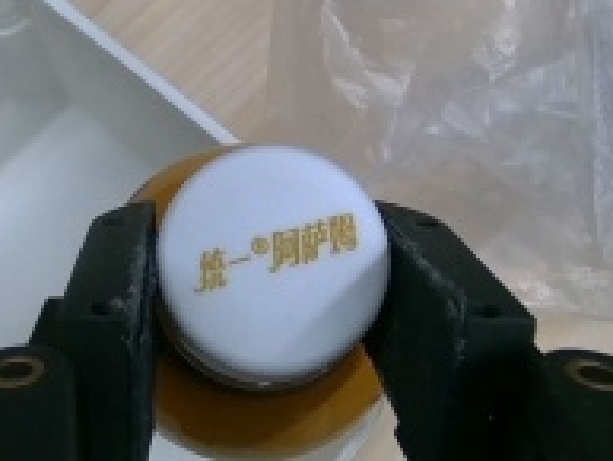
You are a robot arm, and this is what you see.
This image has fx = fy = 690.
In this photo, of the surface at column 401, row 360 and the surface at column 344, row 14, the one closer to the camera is the surface at column 401, row 360.
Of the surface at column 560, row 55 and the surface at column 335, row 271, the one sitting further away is the surface at column 560, row 55.
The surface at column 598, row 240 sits 7.9 inches from the camera.
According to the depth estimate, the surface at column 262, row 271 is 3.6 inches from the camera.
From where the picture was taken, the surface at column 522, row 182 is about 10.2 inches away.
